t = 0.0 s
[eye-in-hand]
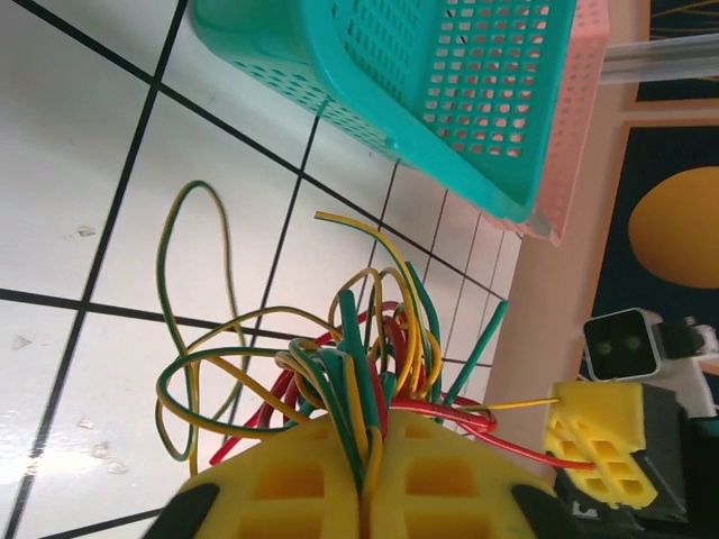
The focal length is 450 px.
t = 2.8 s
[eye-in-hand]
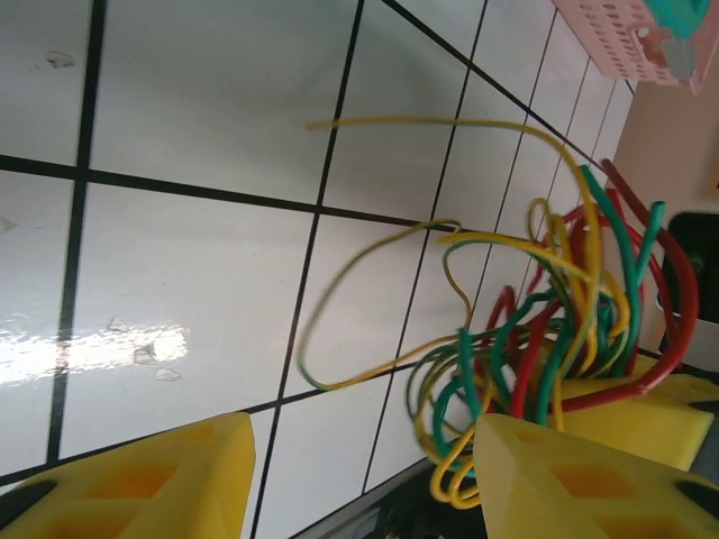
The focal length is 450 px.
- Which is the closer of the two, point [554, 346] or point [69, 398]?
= point [554, 346]
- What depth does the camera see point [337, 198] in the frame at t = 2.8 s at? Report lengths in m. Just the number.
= 0.215
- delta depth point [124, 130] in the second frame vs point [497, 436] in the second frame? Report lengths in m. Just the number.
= 0.057
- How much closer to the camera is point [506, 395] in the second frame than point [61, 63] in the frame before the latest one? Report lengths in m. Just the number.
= 0.039
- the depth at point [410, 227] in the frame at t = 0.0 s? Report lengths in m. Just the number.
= 0.394
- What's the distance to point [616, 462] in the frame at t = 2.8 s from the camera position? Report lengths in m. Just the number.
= 0.070
